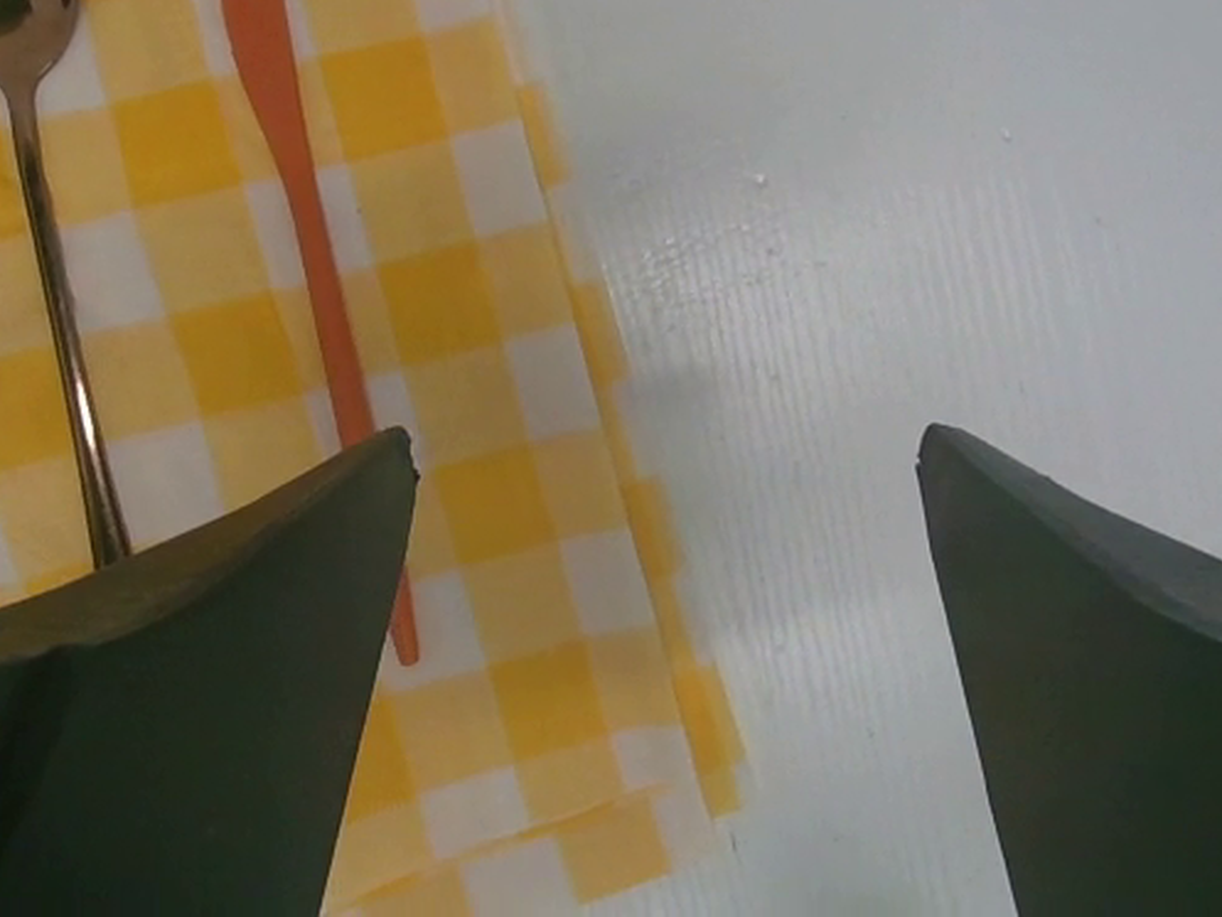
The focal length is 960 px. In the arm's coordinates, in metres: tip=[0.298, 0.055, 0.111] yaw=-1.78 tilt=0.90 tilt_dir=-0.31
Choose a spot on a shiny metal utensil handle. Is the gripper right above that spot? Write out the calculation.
Shiny metal utensil handle: at (106, 524)
Spot straight below the gripper: (621, 414)
Gap right in the image ≈ -0.122 m
Gap up in the image ≈ -0.025 m
Image right, in the arm's axes = (cos(yaw), sin(yaw)) = (cos(-1.78), sin(-1.78)) = (-0.208, -0.978)
Image up, in the arm's axes = (-sin(yaw), cos(yaw)) = (0.978, -0.208)
Move = gap right * image right + gap up * image up = -0.122 * (-0.208, -0.978) + (-0.025) * (0.978, -0.208) = (0.001, 0.125) m
Target = tip + move = (0.298, 0.055) + (0.001, 0.125) = (0.299, 0.180) m
Distance to move = sqrt(0.001^2 + 0.125^2) = 0.125 m
Lined up (within 0.02 m)? 0.125 >= 0.02, so no
